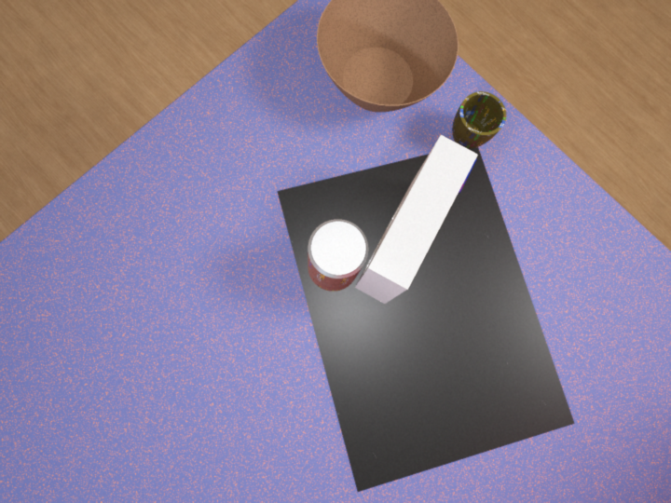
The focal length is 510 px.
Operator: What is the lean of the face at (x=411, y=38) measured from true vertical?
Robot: 25 deg
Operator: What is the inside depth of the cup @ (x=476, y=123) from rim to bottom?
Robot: 2.5 in
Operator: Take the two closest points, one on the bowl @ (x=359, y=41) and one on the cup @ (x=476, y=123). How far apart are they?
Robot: 1.4 in
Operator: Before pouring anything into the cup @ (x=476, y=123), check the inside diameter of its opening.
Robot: 2.1 in
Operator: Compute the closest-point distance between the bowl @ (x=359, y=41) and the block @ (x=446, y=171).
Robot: 2.8 in
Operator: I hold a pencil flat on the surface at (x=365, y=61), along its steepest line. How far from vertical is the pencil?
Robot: 90 deg
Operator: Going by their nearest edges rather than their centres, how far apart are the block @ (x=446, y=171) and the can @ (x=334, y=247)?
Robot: 0.2 in
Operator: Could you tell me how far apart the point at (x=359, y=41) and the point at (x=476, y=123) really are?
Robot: 8.0 in
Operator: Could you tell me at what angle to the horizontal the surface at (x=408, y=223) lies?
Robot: 0 deg
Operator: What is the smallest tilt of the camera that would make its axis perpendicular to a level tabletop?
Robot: 12 deg
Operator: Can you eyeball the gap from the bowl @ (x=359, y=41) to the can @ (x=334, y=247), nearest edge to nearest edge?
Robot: 6.2 in
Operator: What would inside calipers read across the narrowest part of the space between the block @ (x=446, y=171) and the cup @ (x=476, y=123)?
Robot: 2.7 in
